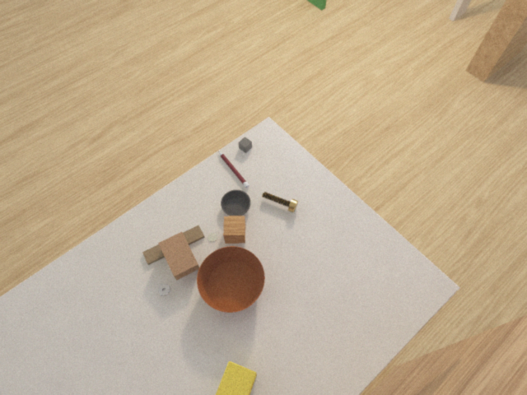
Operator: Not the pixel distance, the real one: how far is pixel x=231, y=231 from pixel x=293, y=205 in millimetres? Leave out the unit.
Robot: 155
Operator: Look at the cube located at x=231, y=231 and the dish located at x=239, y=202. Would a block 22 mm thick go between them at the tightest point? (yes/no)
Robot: no
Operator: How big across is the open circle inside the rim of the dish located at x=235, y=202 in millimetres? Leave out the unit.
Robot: 64
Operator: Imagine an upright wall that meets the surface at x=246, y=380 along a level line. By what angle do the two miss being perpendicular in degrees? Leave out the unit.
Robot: 0
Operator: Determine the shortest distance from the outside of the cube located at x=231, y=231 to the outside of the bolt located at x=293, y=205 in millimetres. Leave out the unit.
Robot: 75
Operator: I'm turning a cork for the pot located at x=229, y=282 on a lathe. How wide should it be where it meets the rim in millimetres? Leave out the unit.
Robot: 133
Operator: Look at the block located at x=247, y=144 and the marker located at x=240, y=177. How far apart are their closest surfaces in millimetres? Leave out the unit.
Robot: 43
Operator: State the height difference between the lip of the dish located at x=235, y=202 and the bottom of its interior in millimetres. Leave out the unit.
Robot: 17
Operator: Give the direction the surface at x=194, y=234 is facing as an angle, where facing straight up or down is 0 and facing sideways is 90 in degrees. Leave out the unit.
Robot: 1
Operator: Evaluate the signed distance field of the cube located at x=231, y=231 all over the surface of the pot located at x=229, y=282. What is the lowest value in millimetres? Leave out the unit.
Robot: 32
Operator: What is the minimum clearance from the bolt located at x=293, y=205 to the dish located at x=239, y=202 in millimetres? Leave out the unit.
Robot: 28
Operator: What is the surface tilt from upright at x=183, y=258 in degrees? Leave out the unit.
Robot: 82
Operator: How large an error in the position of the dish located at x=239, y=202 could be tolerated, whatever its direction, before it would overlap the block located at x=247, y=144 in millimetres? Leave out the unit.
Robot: 120
